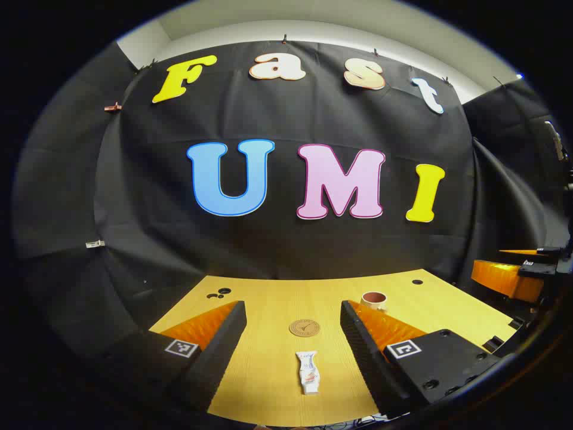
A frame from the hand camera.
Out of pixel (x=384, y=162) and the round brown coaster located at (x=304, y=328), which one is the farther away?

That's pixel (x=384, y=162).

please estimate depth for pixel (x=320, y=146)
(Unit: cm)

Its depth is about 67.5 centimeters.

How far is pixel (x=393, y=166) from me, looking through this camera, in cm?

69.0 centimeters.

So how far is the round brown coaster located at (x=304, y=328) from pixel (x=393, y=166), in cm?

That's roughly 76.1 centimeters.

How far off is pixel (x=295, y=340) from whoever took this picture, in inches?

The camera is 16.1 inches from pixel (x=295, y=340).

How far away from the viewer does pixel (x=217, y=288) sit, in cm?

The depth is 69.2 centimeters.

